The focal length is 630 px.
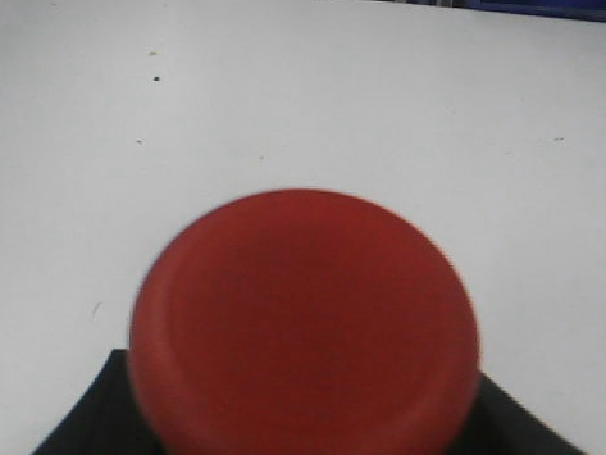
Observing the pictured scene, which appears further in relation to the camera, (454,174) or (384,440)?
(454,174)

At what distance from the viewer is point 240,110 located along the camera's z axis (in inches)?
7.67

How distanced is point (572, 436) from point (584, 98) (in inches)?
4.22

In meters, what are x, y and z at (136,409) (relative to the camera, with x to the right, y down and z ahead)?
(-0.023, 0.025, 0.088)

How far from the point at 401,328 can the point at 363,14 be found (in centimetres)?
17.9

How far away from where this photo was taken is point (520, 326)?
13.5 centimetres

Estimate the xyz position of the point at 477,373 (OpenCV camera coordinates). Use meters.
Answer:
(0.021, 0.018, 0.078)

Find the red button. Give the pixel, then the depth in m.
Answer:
(306, 340), 0.074 m

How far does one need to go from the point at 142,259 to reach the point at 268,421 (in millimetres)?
96

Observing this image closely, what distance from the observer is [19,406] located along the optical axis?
5.02 inches

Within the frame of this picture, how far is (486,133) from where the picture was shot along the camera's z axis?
0.594 ft

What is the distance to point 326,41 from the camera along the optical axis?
0.722 ft

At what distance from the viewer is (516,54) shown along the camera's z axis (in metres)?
0.209

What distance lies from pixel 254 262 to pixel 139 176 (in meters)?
0.104

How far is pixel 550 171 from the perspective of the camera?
16.9 centimetres

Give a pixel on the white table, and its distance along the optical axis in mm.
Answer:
[21,135], 192 mm

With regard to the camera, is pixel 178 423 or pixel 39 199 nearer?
pixel 178 423

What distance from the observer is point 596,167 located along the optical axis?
16.9 centimetres

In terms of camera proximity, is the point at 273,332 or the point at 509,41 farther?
the point at 509,41
